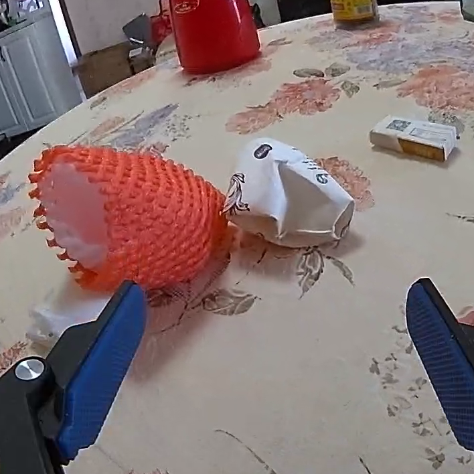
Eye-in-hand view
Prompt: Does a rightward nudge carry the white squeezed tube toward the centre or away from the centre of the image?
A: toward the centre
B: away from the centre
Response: A

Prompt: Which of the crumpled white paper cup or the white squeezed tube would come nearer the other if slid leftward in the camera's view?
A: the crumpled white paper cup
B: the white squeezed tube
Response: A

